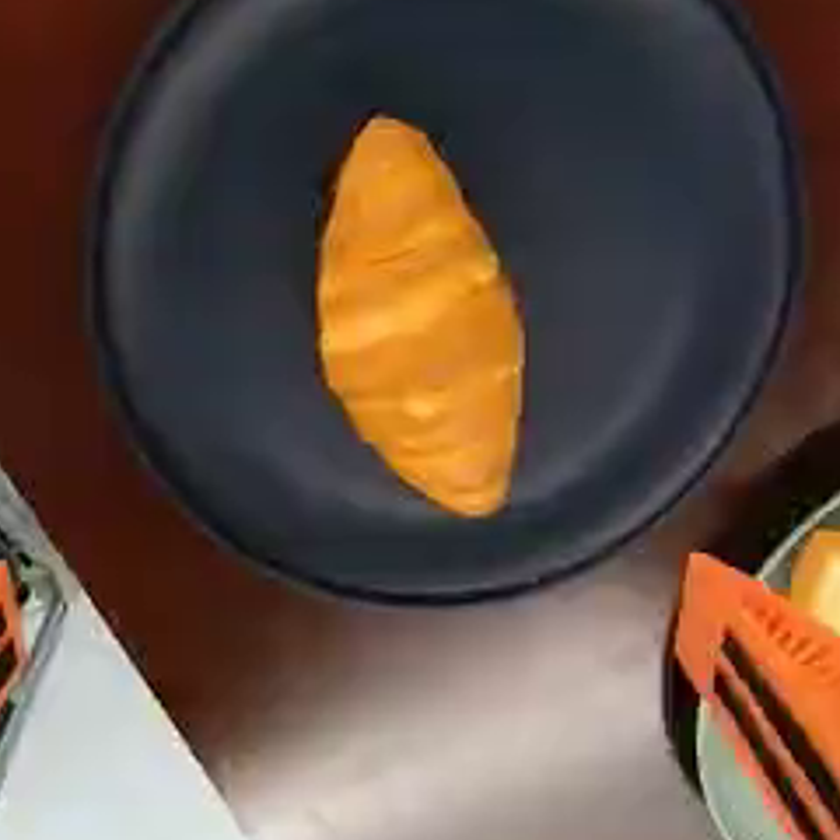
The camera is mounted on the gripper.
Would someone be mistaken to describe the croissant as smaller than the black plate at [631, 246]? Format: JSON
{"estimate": "no"}
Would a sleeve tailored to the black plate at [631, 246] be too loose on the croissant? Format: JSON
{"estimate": "yes"}
